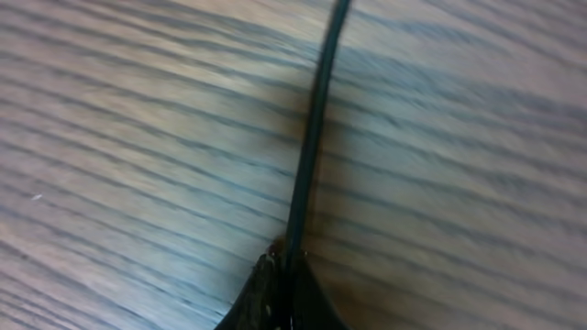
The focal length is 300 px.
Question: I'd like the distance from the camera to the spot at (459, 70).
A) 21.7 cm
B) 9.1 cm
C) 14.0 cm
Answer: B) 9.1 cm

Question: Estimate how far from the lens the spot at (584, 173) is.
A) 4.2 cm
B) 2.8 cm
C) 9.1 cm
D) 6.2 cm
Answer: C) 9.1 cm

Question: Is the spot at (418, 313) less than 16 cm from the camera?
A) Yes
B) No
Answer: A) Yes

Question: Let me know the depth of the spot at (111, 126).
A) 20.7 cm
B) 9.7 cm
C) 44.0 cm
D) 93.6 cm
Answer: B) 9.7 cm

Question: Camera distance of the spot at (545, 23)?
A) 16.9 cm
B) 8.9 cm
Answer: B) 8.9 cm

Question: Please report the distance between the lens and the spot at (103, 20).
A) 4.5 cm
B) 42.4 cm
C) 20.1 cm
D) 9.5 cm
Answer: D) 9.5 cm

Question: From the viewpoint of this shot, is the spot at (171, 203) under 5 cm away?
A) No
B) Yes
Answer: A) No

